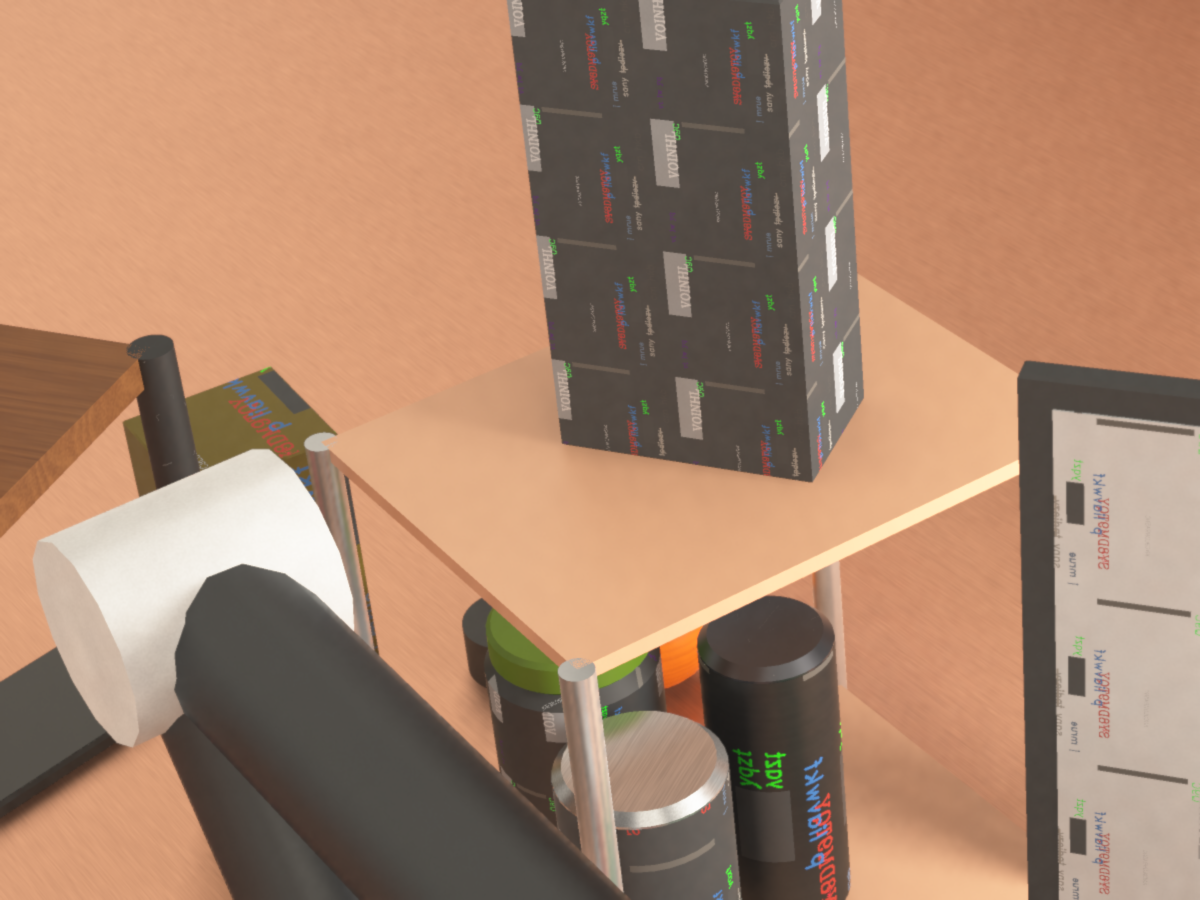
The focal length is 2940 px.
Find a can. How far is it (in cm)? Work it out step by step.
Position in the image: (780, 746)
Edge pixels: (726, 752), (841, 745)
Span in pixels = sqrt((841 - 726)**2 + (752 - 745)**2) = 115 px
True span ~ 4.6 cm
Depth = focal length * true span / span in pixels = 2940 * 4.6 / 115 = 117.6 cm
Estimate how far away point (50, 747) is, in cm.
132.4
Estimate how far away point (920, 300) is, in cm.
158.8
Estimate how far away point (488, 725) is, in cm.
132.0
